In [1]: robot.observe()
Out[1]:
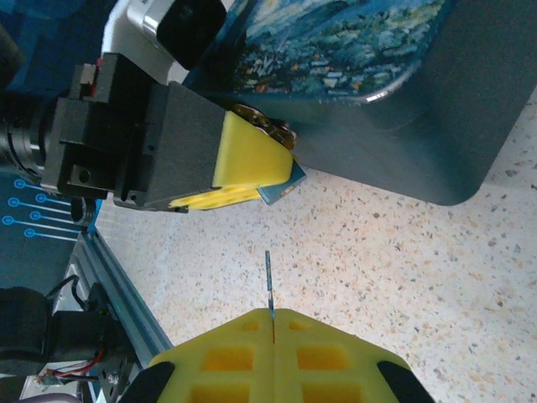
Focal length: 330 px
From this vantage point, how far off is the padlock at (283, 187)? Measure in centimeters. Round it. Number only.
17

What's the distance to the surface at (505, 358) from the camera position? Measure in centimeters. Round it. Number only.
14

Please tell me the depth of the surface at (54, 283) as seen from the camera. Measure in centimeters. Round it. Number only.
69

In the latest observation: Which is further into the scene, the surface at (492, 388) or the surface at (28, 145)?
surface at (28, 145)

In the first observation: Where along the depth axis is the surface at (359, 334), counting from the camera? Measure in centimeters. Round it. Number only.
19

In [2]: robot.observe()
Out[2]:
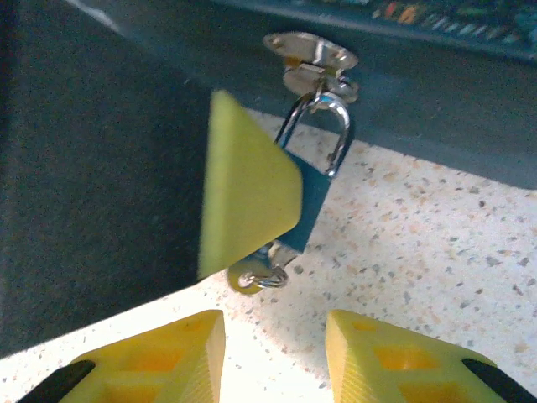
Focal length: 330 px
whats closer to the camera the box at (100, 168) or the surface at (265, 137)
box at (100, 168)

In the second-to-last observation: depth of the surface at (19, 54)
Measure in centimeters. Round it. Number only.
18

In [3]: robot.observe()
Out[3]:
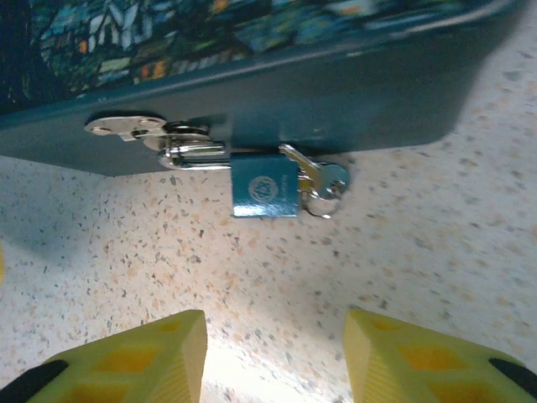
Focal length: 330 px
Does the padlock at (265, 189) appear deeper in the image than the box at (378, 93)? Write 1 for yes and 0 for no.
1

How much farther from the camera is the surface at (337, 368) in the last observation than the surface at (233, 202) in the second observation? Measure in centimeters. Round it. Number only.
6

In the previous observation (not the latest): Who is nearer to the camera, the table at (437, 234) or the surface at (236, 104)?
surface at (236, 104)

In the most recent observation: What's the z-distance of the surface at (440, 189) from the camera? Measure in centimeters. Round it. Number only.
11

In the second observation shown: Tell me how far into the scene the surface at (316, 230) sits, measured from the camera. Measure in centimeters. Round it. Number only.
13

